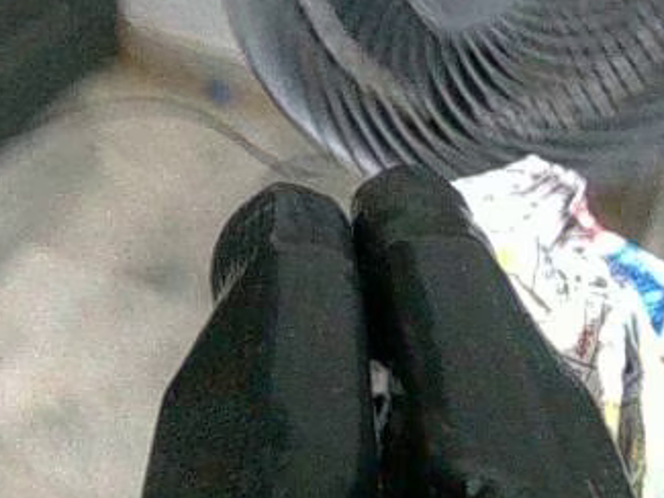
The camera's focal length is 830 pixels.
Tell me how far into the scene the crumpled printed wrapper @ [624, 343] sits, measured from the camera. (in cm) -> 11.5 cm
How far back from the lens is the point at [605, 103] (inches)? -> 16.2 in
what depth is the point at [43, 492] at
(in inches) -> 34.3 in
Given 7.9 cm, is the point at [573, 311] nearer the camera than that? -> nope
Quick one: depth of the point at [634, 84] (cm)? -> 40.3 cm
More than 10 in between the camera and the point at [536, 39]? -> yep
